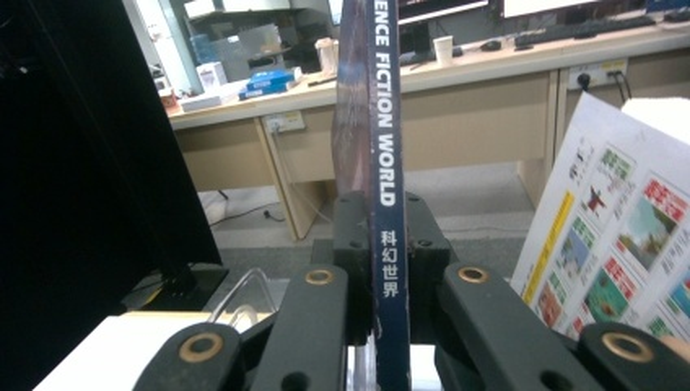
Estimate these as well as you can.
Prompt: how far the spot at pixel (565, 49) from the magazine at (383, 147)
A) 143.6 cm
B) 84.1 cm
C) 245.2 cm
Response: A)

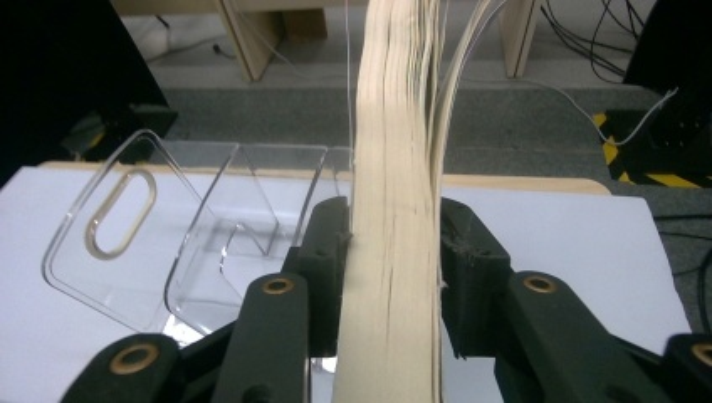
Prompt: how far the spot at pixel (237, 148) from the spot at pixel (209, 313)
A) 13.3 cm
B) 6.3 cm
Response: A)

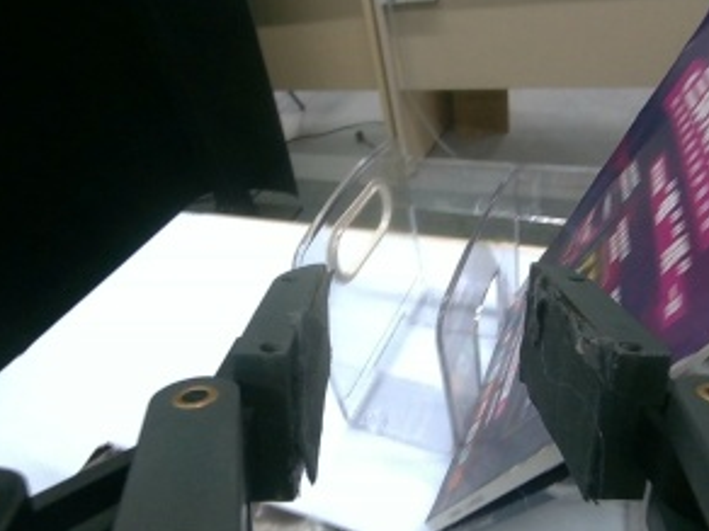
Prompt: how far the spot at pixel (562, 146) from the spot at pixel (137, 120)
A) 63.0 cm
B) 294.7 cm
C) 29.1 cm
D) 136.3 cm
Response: D)

